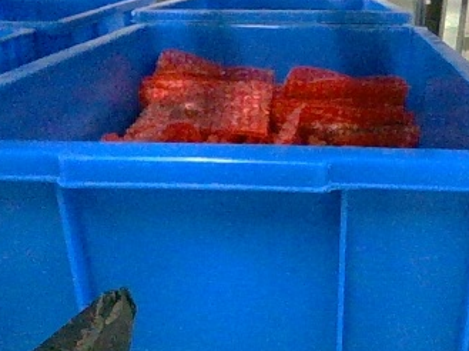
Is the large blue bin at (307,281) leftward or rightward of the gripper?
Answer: Left
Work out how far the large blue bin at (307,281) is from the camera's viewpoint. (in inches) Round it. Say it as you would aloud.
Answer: Eleven inches
